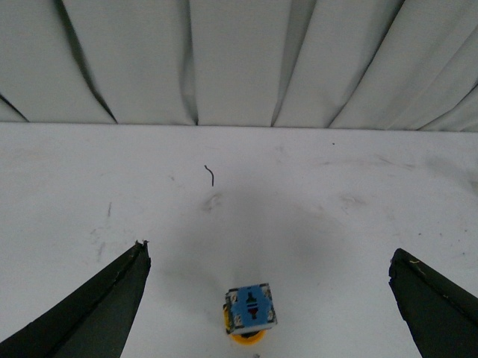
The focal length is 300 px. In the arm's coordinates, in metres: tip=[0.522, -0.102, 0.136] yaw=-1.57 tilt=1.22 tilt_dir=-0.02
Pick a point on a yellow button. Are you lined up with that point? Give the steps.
Yellow button: pixel (251, 312)
Where the gripper would land if it went straight down: below the image
Gap right in the image ≈ 0.010 m
Gap up in the image ≈ 0.020 m
Image right, in the arm's axes = (cos(yaw), sin(yaw)) = (cos(-1.57), sin(-1.57)) = (0.001, -1.000)
Image up, in the arm's axes = (-sin(yaw), cos(yaw)) = (1.000, 0.001)
Move = gap right × image right + gap up × image up = 0.010 × (0.001, -1.000) + 0.020 × (1.000, 0.001) = (0.020, -0.010) m
New position = tip + move = (0.522, -0.102) + (0.020, -0.010) = (0.542, -0.112) m
Length of the move = √(0.020² + (-0.010)²) = 0.022 m
Lined up (within 0.02 m)? 0.022 ≥ 0.02, so no
